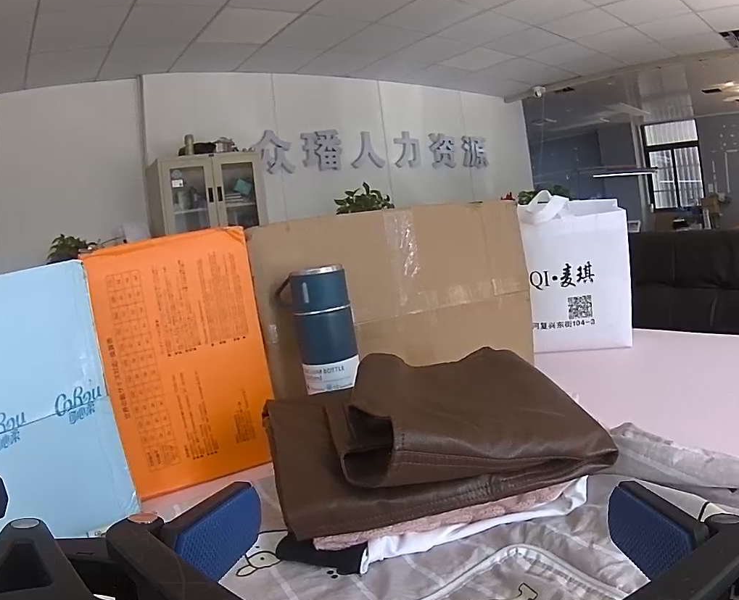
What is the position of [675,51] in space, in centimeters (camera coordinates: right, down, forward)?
(283.4, -250.7, 423.0)

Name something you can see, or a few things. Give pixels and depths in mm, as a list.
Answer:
- cardboard box [405,281]: 716 mm
- dark blue bottle [319,328]: 589 mm
- brown garment [434,440]: 332 mm
- white bag [576,288]: 881 mm

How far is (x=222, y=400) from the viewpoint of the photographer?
0.604 m

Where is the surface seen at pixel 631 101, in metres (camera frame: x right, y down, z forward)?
(2.978, -2.416, 5.542)

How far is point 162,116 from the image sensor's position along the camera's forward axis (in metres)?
3.859

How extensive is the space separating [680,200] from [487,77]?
110.49 inches

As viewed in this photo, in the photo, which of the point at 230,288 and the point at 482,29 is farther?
the point at 482,29

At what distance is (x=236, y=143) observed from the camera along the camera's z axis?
165.93 inches

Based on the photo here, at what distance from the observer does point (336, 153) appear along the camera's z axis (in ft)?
15.750

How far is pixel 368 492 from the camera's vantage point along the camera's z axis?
35.6 centimetres

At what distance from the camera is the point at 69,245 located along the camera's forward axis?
10.725 feet

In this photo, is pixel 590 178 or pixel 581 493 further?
pixel 590 178

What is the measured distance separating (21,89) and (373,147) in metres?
3.196

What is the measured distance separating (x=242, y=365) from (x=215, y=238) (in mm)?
149

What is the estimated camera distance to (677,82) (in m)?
4.985

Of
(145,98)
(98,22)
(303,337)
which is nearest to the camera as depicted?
(303,337)

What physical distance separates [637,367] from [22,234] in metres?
3.930

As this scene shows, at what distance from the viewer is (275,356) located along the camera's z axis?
635 millimetres
